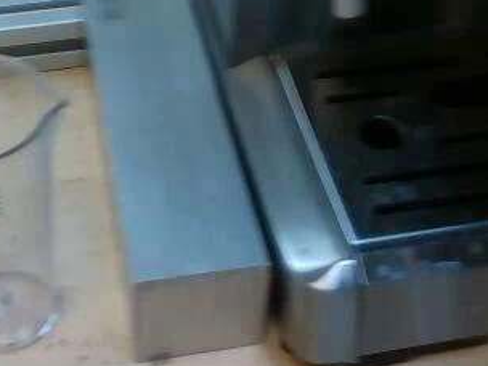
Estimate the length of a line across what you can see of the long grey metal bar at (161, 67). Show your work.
Physical size ≈ 5.3 cm
Endpoints: (94, 78), (211, 60)
Apparent size = √((211 - 94)² + (78 - 60)²) = 118 px
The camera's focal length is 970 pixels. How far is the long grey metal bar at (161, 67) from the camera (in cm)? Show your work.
Distance from the camera = focal length × physical size / apparent size = 970 × 5.3 / 118 = 43.6 cm
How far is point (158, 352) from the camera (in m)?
0.387
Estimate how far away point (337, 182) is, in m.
0.377
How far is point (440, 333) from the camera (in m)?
0.377
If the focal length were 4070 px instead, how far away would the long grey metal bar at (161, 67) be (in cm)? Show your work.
Distance from the camera = focal length × physical size / apparent size = 4070 × 5.3 / 118 = 182.8 cm
